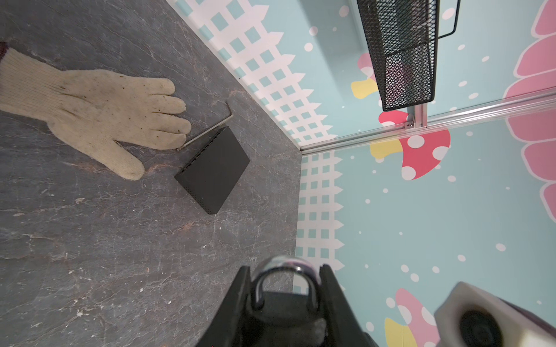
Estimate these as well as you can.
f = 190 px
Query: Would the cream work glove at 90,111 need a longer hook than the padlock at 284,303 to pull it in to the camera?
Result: yes
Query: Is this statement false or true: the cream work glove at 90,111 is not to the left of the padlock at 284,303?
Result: false
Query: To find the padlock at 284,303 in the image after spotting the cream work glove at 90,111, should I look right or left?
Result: right
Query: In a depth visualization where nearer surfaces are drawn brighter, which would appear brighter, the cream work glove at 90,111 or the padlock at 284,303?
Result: the padlock
